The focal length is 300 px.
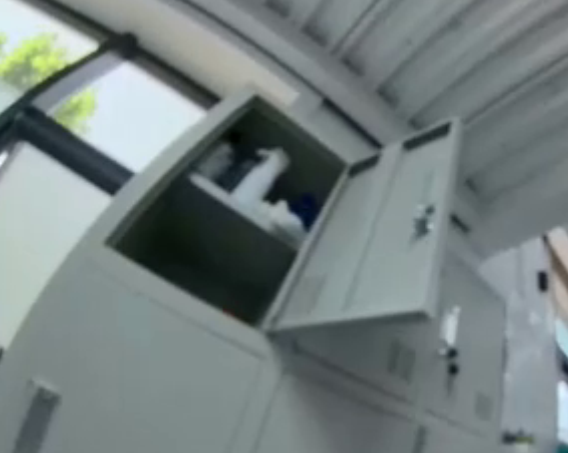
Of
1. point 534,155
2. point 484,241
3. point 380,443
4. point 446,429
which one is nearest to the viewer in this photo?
point 380,443

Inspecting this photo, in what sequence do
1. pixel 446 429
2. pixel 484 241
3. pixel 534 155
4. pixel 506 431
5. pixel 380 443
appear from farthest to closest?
pixel 484 241, pixel 534 155, pixel 506 431, pixel 446 429, pixel 380 443

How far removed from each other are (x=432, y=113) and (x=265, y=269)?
1384mm

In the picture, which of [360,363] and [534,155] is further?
[534,155]

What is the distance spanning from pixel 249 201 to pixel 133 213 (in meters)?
0.22

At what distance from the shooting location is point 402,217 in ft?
1.31

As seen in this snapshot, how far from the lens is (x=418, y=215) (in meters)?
0.37

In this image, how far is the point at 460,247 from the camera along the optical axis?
156.3 cm

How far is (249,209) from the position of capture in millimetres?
583

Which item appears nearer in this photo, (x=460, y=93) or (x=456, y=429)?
(x=456, y=429)

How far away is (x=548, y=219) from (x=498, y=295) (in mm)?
950

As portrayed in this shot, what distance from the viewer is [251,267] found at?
696mm

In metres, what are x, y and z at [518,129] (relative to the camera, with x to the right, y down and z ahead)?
(1.161, -0.601, 1.311)

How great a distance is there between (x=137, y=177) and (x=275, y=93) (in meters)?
1.19

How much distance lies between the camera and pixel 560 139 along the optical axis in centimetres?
119.8

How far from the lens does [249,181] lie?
25.33 inches

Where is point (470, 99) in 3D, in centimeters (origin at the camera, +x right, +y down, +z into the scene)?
(88.3, -71.2, 136.9)

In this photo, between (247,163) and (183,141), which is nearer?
(183,141)

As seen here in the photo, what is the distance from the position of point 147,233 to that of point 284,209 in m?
0.35

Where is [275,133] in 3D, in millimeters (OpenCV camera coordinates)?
(-22, -204, 701)

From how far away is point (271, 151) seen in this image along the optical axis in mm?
713

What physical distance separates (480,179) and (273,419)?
181.7 cm

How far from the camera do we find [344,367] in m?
0.44
